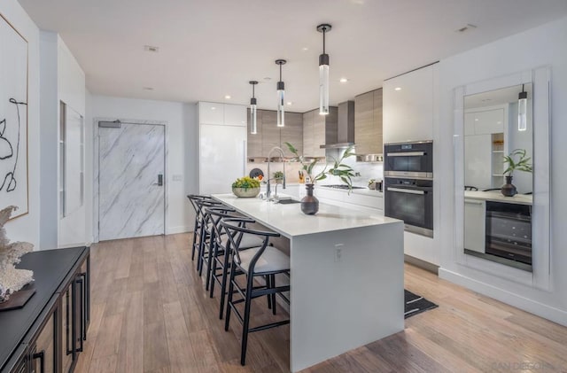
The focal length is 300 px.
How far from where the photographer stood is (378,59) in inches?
134

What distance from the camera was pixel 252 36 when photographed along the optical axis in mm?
2818

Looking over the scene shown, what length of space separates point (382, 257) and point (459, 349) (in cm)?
83

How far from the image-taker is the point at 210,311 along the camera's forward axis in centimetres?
272

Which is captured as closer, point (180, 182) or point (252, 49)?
point (252, 49)

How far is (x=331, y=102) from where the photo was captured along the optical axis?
5699mm

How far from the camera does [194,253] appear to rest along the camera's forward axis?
4.26 m

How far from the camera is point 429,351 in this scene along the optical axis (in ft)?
7.01

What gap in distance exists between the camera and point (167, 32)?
2746 millimetres

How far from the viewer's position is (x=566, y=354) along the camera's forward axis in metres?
2.10

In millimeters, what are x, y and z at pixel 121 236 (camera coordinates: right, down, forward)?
(-2877, 883, 5387)

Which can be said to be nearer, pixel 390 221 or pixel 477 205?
pixel 390 221

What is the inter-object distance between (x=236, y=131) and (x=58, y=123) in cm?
334

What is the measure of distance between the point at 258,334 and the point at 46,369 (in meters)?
1.40

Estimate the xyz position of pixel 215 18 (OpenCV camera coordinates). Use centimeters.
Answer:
(-56, -138, 248)

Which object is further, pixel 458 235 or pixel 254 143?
pixel 254 143

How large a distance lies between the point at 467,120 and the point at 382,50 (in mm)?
1157

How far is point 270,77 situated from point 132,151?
2.98 m

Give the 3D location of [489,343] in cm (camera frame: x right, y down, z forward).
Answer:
(152, 116, 224)

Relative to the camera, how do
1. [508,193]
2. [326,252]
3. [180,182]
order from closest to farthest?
[326,252] → [508,193] → [180,182]

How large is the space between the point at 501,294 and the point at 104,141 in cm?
596

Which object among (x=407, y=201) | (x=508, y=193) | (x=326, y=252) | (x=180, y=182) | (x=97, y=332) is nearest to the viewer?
(x=326, y=252)

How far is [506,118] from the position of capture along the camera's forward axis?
2.83 meters
